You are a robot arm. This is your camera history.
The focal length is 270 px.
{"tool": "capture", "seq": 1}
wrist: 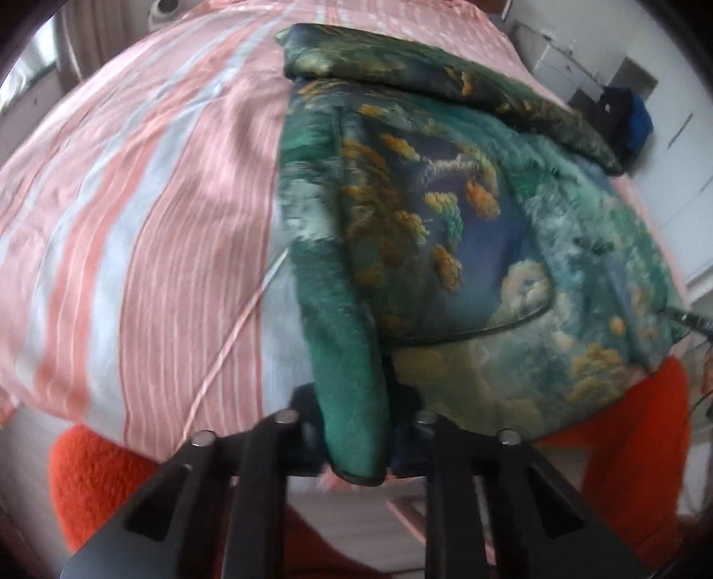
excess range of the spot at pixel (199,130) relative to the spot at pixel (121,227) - 5 centimeters
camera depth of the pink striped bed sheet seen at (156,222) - 13 centimeters
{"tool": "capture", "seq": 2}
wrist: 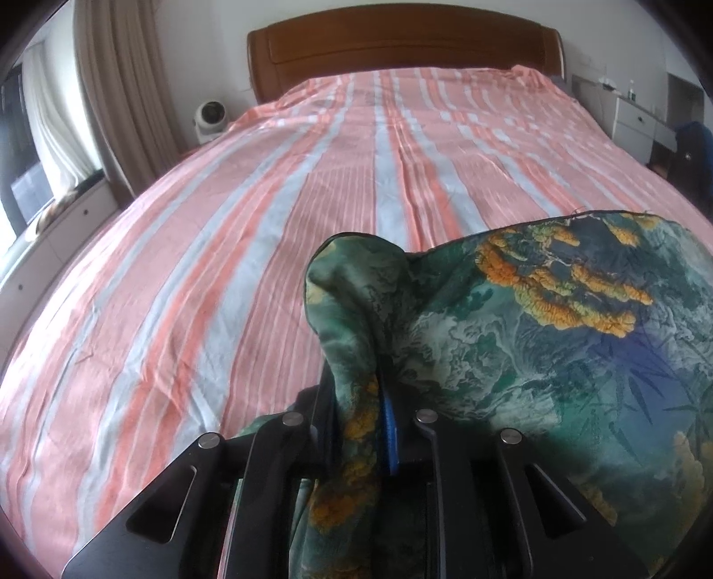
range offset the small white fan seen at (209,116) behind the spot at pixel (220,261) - 104 centimeters
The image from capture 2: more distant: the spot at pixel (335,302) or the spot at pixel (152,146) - The spot at pixel (152,146)
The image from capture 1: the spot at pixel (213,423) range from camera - 11 centimeters
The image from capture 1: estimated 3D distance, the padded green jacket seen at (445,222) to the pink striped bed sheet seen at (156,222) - 17 centimeters
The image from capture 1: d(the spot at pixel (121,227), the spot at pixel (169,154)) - 7 centimeters
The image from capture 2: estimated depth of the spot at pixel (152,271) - 23 centimeters
